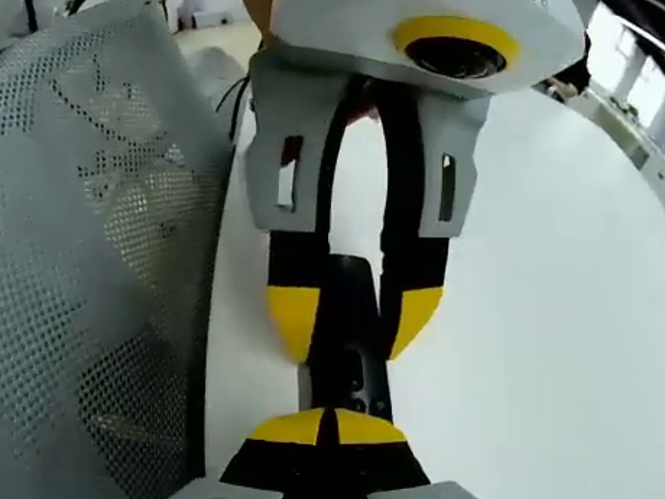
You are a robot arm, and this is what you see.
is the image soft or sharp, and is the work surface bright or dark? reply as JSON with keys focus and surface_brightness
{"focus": "soft", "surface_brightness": "bright"}
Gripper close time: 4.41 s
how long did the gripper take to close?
4.41 s
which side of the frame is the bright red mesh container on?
Left side, but it's grey, not red.
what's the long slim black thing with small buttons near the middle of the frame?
It looks like a remote control.
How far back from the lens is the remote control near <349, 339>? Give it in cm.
15.1cm or so.
